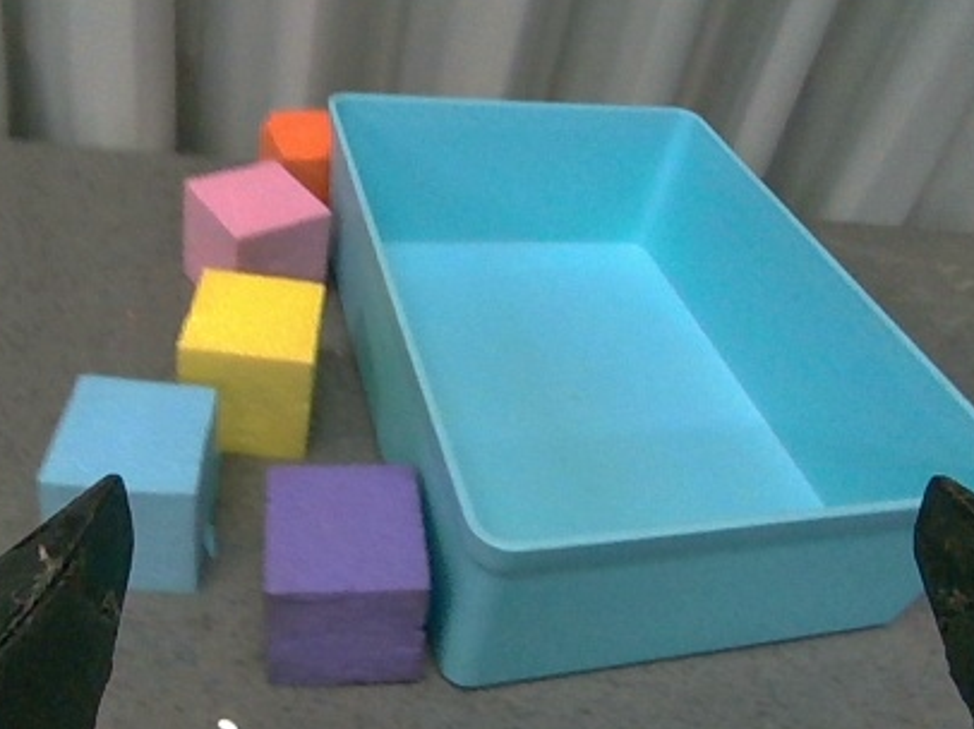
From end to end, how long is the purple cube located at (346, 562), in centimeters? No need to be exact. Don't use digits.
Eight centimetres
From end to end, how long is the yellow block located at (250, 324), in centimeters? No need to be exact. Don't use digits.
Eight centimetres
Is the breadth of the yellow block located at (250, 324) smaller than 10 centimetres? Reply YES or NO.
YES
